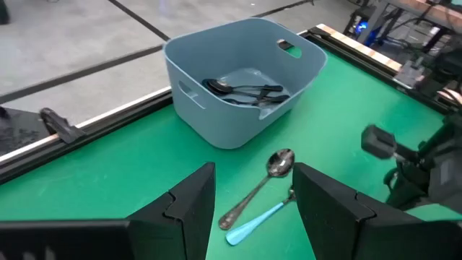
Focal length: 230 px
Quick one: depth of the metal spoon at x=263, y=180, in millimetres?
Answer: 363mm
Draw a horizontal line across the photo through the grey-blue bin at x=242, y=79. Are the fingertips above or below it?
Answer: Below
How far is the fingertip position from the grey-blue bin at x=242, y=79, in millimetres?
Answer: 426mm
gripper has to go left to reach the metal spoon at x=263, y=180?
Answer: Nope
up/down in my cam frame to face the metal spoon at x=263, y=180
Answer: Down
